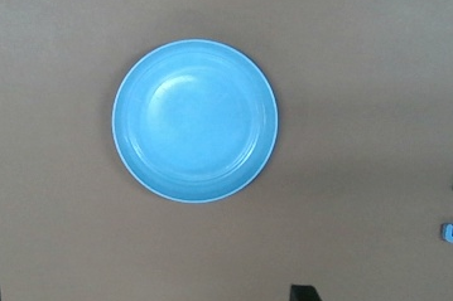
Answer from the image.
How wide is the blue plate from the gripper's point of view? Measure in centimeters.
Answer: 20cm
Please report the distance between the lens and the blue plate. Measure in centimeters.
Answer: 61cm
